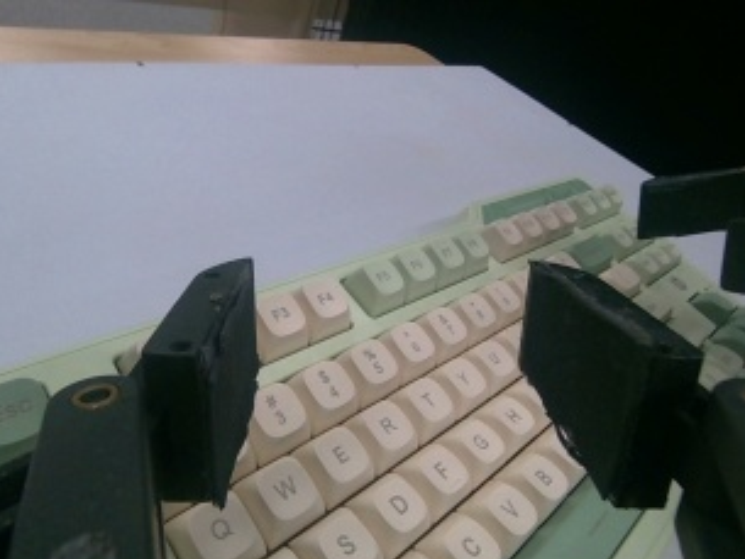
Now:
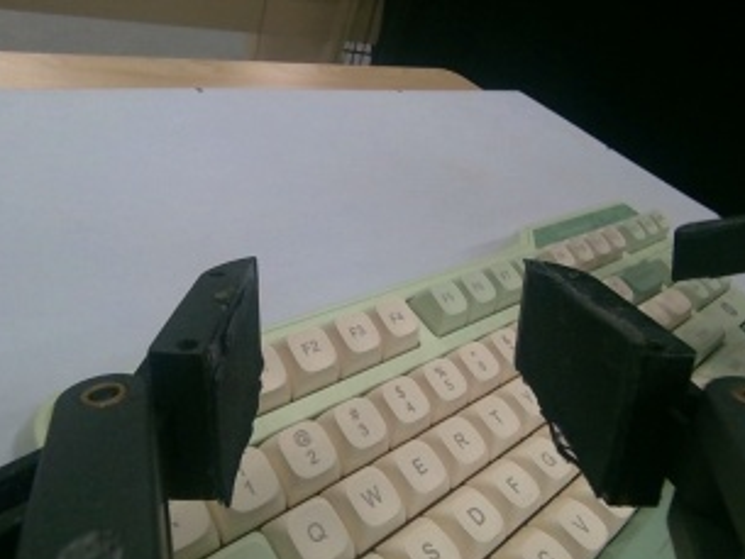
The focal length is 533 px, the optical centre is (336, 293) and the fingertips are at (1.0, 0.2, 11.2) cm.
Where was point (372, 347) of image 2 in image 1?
[341, 313]
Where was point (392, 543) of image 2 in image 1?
[361, 498]
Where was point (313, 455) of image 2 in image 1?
[283, 416]
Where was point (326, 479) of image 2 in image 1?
[295, 439]
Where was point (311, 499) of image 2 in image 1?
[281, 458]
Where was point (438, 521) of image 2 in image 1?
[406, 476]
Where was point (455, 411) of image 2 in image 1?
[424, 372]
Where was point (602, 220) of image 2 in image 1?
[553, 196]
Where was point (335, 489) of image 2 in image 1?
[305, 449]
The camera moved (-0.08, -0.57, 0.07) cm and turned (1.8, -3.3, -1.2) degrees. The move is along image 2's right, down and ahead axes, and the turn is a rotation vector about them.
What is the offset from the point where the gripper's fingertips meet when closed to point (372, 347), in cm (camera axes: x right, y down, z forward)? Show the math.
Same point in image 1: (341, 313)
Lens distortion: small
Without the rotation = (341, 313) rotated by (-1.8, 3.3, 1.2) degrees = (371, 330)
Shift in y = 330 - 347 = -17 px
Pixels from centre = 330 - 293 = 37 px
Depth = (focal length * move down - pixels from centre * move ahead) / shift = (533 * (-0.57) - 37 * 0.07) / (-17) = (-303.81 - 2.59) / (-17) = -306.4 / (-17) = 18.0 cm
Right of the camera = (x - centre x) * depth / focal length = (372 - 336) * 18.0 / 533 = 1.2 cm
Down from the camera = (y - centre y) * depth / focal length = (347 - 293) * 18.0 / 533 = 1.8 cm
Offset = (right, down, depth) - fingertips = (1.2, 1.8, 18.0) - (1.0, 0.2, 11.2) = (0.2, 1.6, 6.8) cm
Would the fingertips close on that exact spot? no
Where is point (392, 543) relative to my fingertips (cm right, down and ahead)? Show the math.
Same point in image 1: (361, 498)
Lens distortion: small
Without the rotation = (361, 498) rotated by (-1.8, 3.3, 1.2) degrees = (388, 519)
Shift in y = 519 - 543 = -24 px
Pixels from centre = 519 - 293 = 226 px
Depth = (focal length * move down - pixels from centre * move ahead) / shift = (533 * (-0.57) - 226 * 0.07) / (-24) = (-303.81 - 15.82) / (-24) = -319.63 / (-24) = 13.3 cm
Right of the camera = (x - centre x) * depth / focal length = (392 - 336) * 13.3 / 533 = 1.4 cm
Down from the camera = (y - centre y) * depth / focal length = (543 - 293) * 13.3 / 533 = 6.2 cm
Offset = (right, down, depth) - fingertips = (1.4, 6.2, 13.3) - (1.0, 0.2, 11.2) = (0.4, 6.0, 2.1) cm
Would the fingertips close on that exact spot? no
